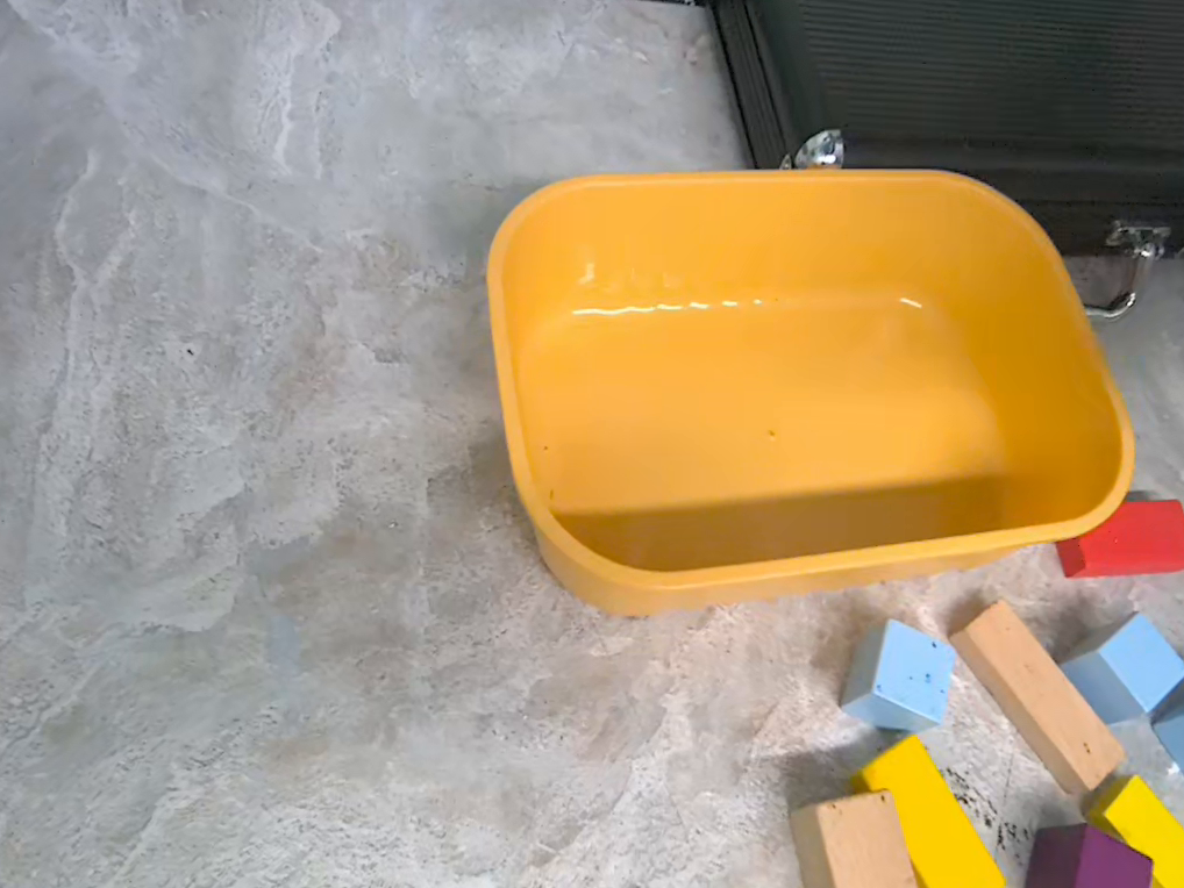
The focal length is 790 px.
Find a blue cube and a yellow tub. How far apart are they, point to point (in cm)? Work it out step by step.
Blue cube: pixel (1131, 665), depth ≈ 31.3 cm
Yellow tub: pixel (813, 399), depth ≈ 36.5 cm
Offset across the image ≈ 15.9 cm
Depth offset = 36.5 − 31.3 = 5.2 cm
Distance = √(offset across the image² + depth offset²) = √(15.9² + 5.2²) = 16.7 cm
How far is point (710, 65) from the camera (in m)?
0.442
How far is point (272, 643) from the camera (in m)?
0.290
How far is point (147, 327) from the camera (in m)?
0.326
